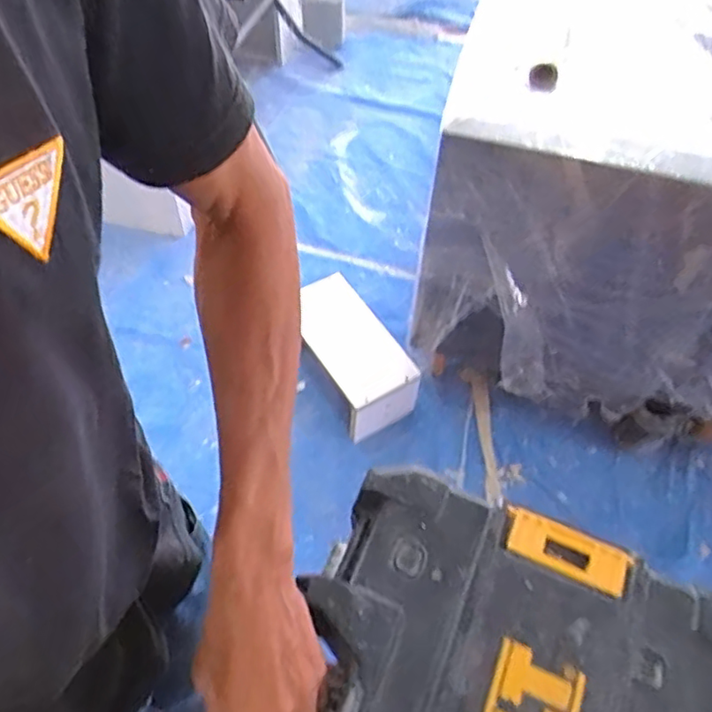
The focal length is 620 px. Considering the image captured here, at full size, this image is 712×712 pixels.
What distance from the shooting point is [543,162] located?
1.045 meters

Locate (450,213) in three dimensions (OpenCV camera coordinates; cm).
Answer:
(17.7, -26.8, 116.9)

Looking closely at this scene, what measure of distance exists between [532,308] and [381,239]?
80.0 centimetres

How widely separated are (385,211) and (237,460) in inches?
67.29

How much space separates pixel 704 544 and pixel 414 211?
122.8cm

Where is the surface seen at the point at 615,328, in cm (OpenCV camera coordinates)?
(54.2, -5.8, 130.1)

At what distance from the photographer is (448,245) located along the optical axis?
4.064 ft

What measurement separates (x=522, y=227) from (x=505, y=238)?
39 millimetres

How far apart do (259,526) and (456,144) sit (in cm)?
92.1

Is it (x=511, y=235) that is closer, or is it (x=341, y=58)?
(x=511, y=235)

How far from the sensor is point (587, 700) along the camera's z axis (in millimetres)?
411

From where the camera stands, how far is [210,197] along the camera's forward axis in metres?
0.362

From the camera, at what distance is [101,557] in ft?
1.105

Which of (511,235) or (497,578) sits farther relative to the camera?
(511,235)

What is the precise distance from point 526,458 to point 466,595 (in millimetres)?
1158

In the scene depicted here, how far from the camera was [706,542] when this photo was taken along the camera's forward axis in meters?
1.475

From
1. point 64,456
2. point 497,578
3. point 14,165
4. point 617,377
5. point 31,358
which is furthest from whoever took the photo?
point 617,377

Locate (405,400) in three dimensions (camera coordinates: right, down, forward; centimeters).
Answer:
(11.8, 10.7, 149.2)

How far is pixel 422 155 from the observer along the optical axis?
85.64 inches

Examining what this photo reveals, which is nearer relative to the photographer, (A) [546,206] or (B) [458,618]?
(B) [458,618]

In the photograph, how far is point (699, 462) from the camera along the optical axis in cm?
166.9

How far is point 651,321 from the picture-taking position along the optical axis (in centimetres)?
127.9

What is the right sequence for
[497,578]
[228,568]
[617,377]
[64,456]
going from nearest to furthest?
[64,456] → [228,568] → [497,578] → [617,377]
